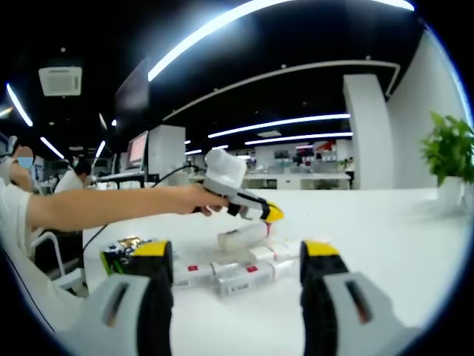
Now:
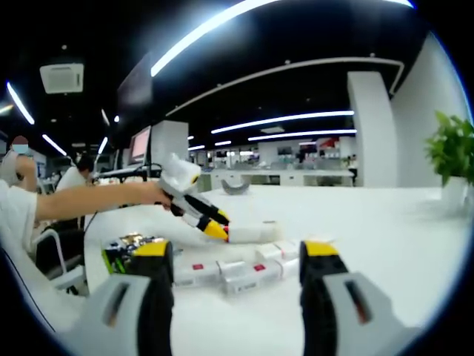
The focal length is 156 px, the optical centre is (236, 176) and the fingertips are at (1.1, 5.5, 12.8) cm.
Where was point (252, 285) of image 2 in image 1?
[245, 286]
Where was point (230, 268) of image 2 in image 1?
[224, 270]
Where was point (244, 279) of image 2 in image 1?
[237, 280]
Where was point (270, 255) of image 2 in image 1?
[263, 257]
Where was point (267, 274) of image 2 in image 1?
[259, 275]
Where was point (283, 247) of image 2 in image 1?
[275, 249]
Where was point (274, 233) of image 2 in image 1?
[269, 235]
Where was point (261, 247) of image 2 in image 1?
[253, 249]
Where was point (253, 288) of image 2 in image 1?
[245, 288]
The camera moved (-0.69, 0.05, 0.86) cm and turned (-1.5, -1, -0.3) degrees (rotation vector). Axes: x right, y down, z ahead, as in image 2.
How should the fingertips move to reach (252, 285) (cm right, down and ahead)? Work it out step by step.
In image 1: (245, 286)
Lens distortion: too large to triangulate
Depth ~ 16.9 cm
Right of the camera ~ 2.2 cm
Down from the camera ~ 14.6 cm
From the fingertips = (right, down, depth) - fingertips = (2.2, 14.6, 16.9) - (1.1, 5.5, 12.8) = (1.1, 9.1, 4.1) cm
Would closing now pinch that exact spot? no
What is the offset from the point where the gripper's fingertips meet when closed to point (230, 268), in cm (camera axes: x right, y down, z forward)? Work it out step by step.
In image 1: (224, 270)
Lens distortion: too large to triangulate
Depth ~ 19.1 cm
Right of the camera ~ -0.8 cm
Down from the camera ~ 13.0 cm
From the fingertips = (right, down, depth) - fingertips = (-0.8, 13.0, 19.1) - (1.1, 5.5, 12.8) = (-1.9, 7.5, 6.3) cm
Would closing now pinch that exact spot? no
